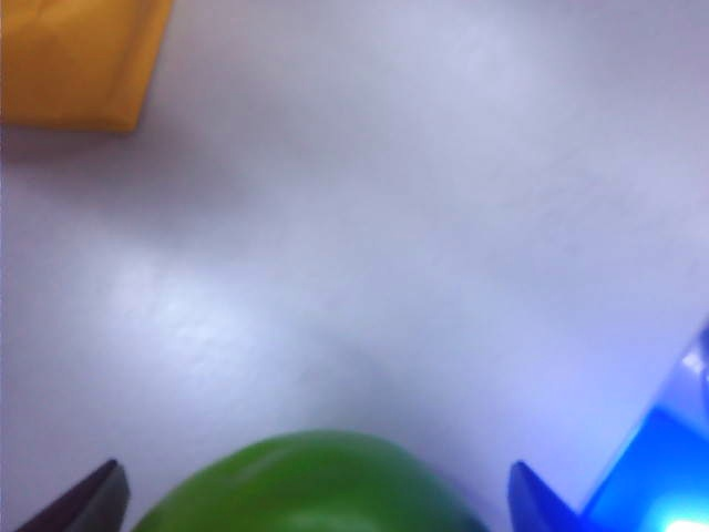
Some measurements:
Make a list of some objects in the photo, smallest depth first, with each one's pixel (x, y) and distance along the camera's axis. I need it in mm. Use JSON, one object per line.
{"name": "orange block", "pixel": [79, 64], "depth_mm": 137}
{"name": "blue plastic object", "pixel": [659, 482], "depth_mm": 138}

